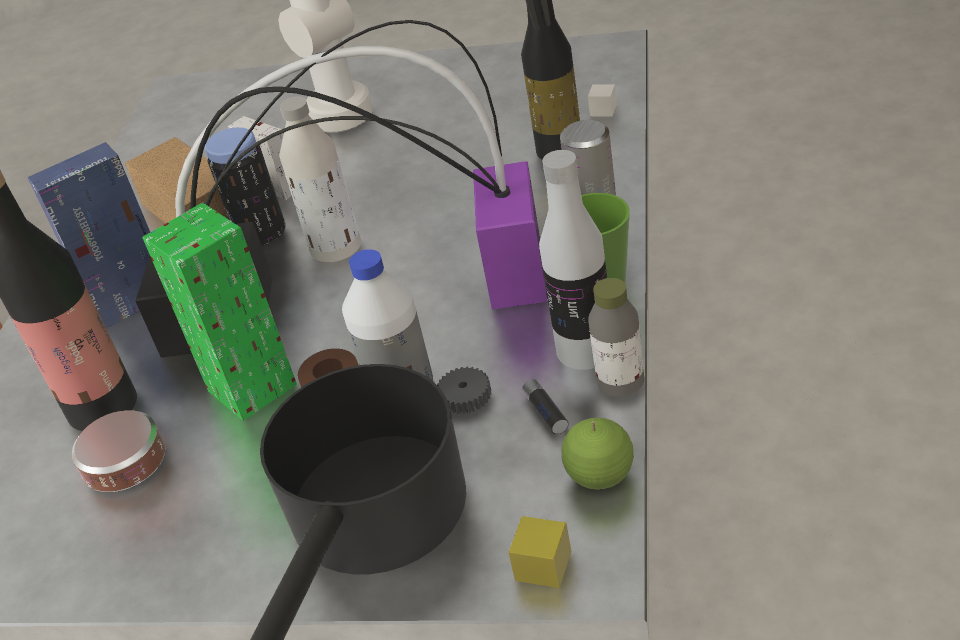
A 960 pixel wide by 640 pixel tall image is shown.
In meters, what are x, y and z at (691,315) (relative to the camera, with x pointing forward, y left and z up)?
(2.237, -0.396, 0.008)

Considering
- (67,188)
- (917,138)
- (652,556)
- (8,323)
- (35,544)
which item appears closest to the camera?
(35,544)

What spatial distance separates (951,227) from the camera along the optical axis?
7.574 feet

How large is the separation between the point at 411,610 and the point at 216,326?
337 millimetres

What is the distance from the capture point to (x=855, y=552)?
177.9 cm

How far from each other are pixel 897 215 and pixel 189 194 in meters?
1.498

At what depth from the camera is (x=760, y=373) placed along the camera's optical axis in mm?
2093

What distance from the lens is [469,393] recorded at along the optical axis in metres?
1.172

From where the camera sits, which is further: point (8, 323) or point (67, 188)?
point (8, 323)

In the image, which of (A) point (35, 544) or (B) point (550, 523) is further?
(A) point (35, 544)

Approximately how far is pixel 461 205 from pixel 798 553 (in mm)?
782

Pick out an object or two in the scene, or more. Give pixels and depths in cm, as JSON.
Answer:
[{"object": "gear", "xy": [465, 389], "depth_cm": 117.7}, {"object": "battery", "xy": [545, 406], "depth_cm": 113.7}]

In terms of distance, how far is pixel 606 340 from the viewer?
111.1cm

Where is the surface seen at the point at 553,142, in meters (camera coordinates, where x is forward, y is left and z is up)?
(1.465, -0.090, 0.218)

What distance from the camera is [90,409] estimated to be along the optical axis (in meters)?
1.222

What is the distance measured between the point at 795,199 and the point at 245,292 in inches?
62.50

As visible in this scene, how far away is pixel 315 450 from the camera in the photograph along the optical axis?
1135mm

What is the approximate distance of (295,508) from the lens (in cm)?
100.6
